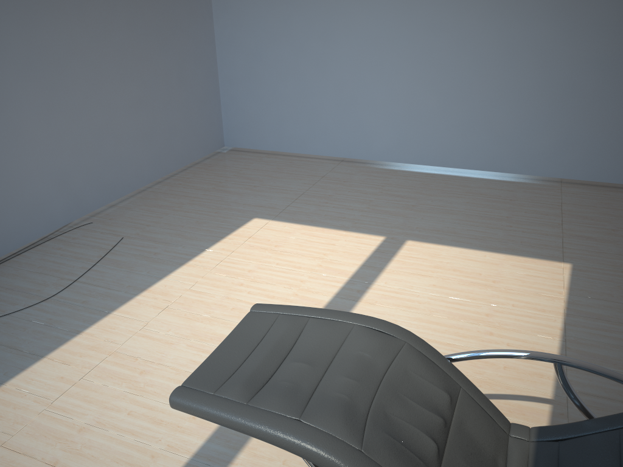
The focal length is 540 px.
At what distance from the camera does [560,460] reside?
183 centimetres

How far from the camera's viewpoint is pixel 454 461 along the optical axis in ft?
5.69

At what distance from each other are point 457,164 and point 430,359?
4249 millimetres

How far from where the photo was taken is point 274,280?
3.81m

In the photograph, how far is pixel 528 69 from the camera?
5263 mm

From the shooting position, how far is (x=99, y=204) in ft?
16.5

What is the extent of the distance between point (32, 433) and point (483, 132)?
4844 millimetres

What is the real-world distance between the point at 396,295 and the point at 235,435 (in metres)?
1.52

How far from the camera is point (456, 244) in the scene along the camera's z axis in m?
4.27

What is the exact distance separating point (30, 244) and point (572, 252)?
14.0 feet

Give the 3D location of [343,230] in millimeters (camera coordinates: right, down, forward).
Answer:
(270, -23, 4554)

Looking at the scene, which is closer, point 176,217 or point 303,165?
point 176,217

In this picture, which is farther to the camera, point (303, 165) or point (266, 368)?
point (303, 165)

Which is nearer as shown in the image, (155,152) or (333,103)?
(155,152)

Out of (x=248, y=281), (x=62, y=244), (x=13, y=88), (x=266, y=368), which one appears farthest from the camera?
(x=62, y=244)

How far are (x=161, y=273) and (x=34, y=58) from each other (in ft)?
6.47

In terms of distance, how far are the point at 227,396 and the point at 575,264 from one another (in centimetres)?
313

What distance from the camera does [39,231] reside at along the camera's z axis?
4.44m

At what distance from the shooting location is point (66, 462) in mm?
2362

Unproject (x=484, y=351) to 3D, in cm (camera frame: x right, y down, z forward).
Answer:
(64, 44, 200)

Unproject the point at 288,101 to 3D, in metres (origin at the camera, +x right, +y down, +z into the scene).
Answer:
(-0.28, -1.56, 6.36)

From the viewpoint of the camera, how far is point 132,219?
4886 millimetres

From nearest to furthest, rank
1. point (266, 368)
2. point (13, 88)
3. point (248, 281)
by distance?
point (266, 368), point (248, 281), point (13, 88)
